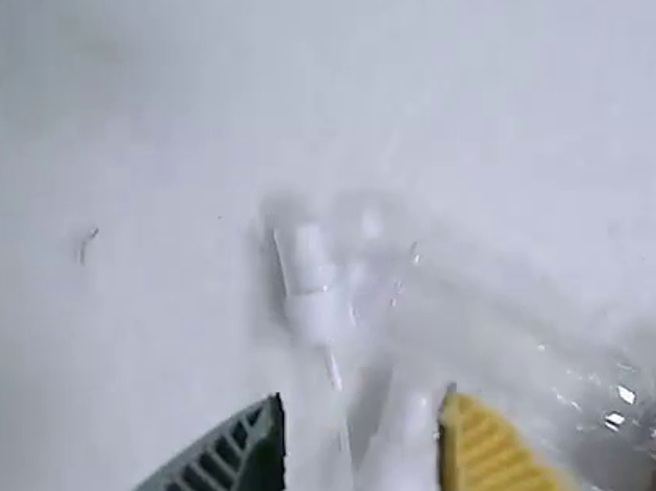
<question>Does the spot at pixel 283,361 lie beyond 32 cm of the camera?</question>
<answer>Nope</answer>
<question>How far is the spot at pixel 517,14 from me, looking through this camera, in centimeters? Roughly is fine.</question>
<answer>27 cm</answer>
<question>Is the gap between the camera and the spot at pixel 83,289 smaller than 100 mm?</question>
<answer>Nope</answer>
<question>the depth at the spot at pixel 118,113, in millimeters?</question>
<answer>255 mm</answer>
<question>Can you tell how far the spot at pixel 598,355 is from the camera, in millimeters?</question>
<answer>259 mm</answer>
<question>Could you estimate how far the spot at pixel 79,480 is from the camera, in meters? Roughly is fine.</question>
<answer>0.24 m</answer>
